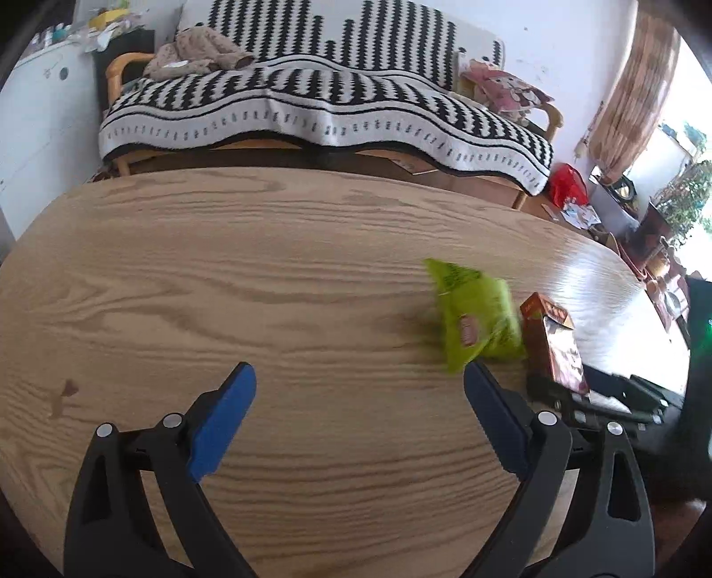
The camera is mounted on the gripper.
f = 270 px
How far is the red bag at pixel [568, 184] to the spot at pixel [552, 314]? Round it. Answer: 218 centimetres
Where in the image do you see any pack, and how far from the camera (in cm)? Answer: [556, 342], 17 centimetres
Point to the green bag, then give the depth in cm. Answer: [476, 315], 16 centimetres
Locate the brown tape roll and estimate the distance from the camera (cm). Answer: The camera can't see the brown tape roll from here.
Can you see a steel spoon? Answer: no
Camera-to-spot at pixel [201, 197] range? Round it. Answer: 24 centimetres
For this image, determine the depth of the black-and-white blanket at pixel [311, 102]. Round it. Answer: 60 centimetres
